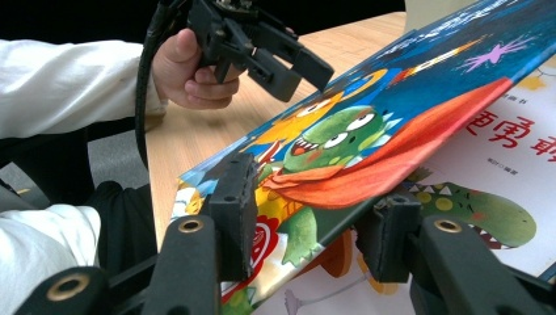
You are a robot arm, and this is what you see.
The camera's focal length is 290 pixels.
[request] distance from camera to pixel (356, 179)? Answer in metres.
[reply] Somewhere near 0.092 m.
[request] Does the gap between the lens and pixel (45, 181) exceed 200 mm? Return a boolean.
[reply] True
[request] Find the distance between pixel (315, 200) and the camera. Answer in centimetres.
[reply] Roughly 9.6 cm.
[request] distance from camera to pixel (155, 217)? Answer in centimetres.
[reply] Pixel (155, 217) sits about 23.5 cm away.
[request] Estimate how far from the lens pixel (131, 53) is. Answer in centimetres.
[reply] I'd say 30.2 cm.
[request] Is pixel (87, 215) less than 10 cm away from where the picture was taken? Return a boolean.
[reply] False
